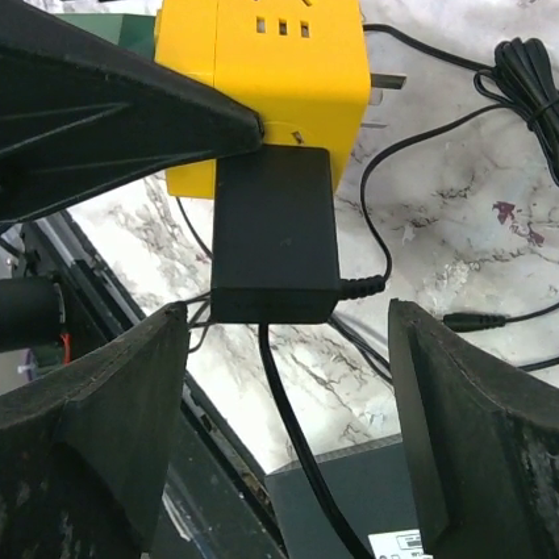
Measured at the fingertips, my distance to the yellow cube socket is 0.082 meters.
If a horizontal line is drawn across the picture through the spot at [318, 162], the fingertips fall below it.
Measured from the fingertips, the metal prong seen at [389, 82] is 0.081 meters away.
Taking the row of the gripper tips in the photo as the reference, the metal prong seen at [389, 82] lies above it.
